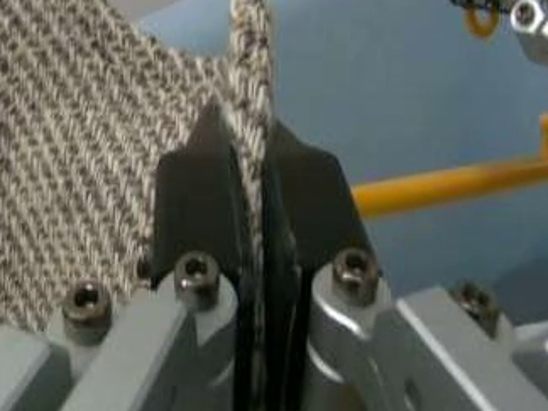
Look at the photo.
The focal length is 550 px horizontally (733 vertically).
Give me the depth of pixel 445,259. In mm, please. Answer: Approx. 738 millimetres
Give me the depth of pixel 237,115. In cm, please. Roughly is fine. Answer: Approx. 13 centimetres
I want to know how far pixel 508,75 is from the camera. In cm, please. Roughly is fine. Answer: Approx. 73 centimetres
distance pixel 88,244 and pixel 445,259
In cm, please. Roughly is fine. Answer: Approx. 64 centimetres
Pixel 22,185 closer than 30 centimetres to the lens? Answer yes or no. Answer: Yes
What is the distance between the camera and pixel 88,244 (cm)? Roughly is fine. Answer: Approx. 15 centimetres
